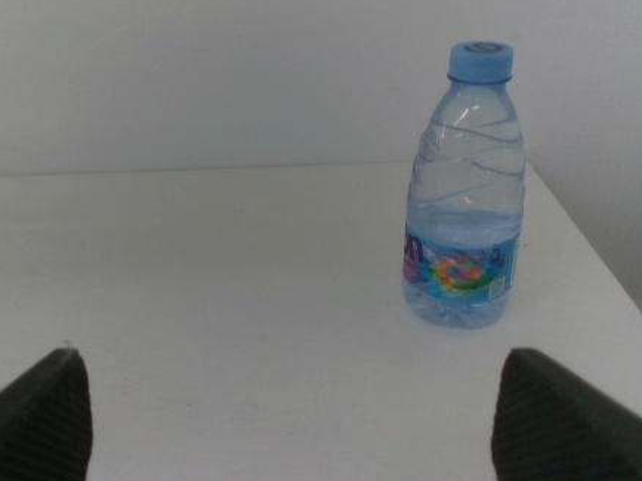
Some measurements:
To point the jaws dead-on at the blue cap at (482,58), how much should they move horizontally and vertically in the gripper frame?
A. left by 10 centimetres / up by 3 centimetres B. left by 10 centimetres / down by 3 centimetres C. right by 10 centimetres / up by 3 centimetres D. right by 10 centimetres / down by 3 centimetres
C.
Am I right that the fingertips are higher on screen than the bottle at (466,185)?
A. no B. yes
A.
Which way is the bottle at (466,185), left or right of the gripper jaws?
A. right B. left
A.
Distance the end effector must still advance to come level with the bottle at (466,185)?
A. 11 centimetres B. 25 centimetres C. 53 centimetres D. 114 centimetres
B.
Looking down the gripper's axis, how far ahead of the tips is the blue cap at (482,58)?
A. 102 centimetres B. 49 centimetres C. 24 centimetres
C.
